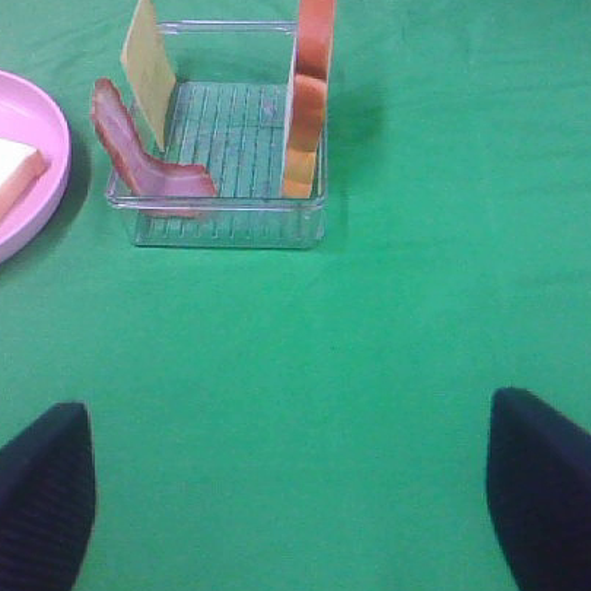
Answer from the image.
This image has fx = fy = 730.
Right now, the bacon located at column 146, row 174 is 389 millimetres from the gripper tips.
